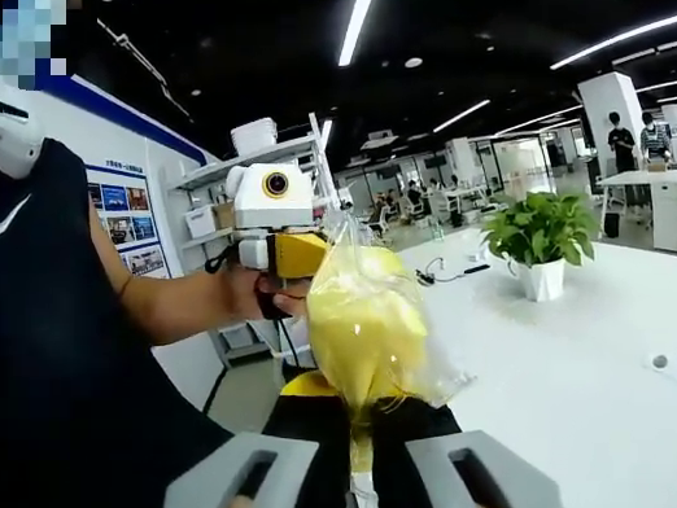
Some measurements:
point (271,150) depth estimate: 216 cm
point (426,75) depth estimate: 313 cm
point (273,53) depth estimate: 209 cm
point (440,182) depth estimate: 540 cm
